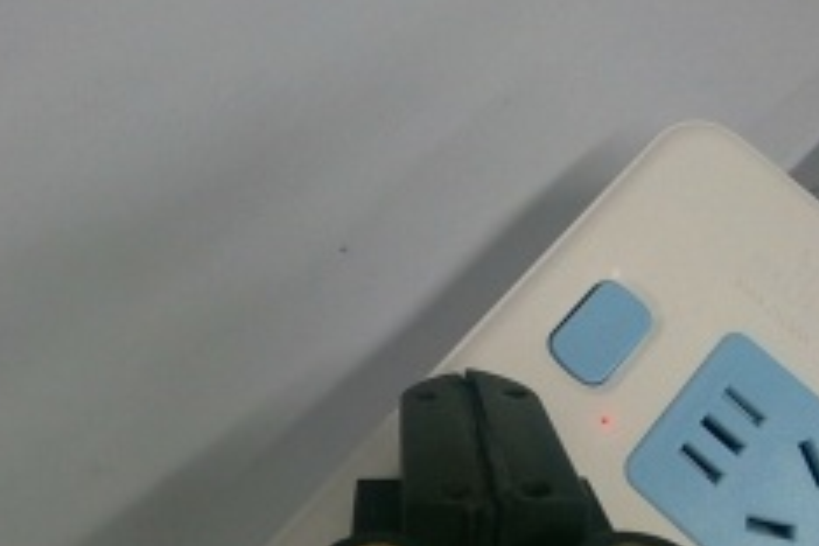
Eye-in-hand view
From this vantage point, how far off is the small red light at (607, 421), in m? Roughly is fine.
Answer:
0.12 meters
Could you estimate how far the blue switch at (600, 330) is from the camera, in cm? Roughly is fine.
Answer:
13 centimeters
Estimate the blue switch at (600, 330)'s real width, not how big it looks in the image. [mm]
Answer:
12 millimeters
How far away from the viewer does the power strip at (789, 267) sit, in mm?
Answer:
135 millimeters
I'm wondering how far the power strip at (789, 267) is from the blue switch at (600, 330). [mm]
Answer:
39 millimeters
